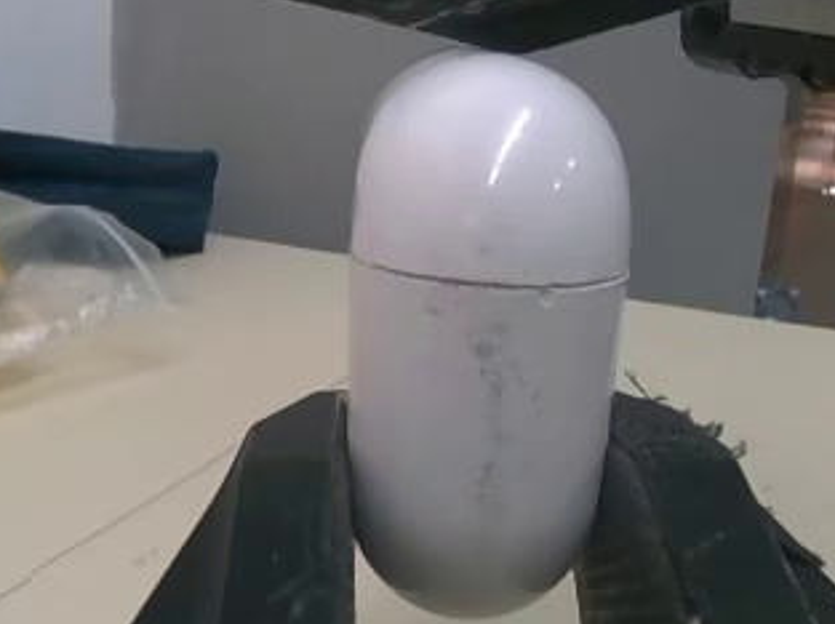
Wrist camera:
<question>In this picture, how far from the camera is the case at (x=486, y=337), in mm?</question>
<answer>Roughly 75 millimeters</answer>
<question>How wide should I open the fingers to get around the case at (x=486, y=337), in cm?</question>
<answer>Roughly 2.1 centimeters</answer>
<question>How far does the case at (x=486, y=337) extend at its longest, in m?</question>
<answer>Roughly 0.043 meters</answer>
